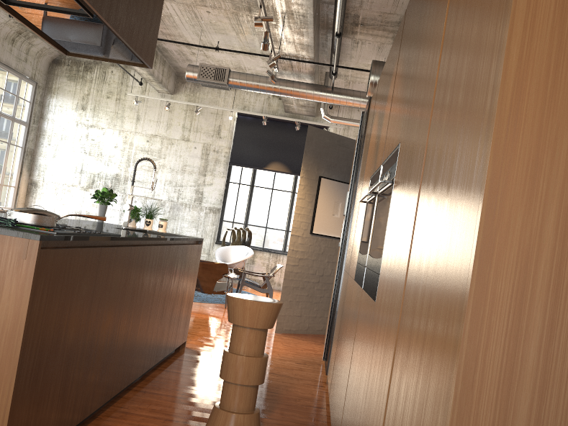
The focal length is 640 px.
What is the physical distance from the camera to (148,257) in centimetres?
510

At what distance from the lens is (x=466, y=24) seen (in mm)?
1845

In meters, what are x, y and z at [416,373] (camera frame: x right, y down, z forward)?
(0.37, 0.45, 1.75)

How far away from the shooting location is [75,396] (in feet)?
12.8

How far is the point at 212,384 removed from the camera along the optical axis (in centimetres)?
581

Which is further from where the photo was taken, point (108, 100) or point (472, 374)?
point (108, 100)

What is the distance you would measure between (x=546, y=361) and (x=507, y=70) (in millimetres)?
616

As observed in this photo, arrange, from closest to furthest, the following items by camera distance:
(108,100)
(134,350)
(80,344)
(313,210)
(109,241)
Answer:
(80,344), (109,241), (134,350), (313,210), (108,100)

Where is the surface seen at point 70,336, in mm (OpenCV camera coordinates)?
(-1209, 701, 3673)

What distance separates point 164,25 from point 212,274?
5310 millimetres

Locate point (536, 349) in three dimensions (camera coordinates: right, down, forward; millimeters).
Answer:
(525, 284, 1305)

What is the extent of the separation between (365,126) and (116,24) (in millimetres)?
3347

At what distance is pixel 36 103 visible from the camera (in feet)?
55.7

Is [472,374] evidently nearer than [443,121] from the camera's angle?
Yes

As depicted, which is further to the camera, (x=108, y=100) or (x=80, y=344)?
(x=108, y=100)

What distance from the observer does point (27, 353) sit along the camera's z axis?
313cm

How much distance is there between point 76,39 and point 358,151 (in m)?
3.85

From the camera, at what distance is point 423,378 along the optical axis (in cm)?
164

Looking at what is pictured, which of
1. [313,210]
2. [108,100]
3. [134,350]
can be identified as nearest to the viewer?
[134,350]

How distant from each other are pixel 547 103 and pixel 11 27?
51.5 feet

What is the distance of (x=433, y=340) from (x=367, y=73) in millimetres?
13011

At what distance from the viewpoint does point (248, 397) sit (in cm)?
443

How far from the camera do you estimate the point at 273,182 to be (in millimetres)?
16994
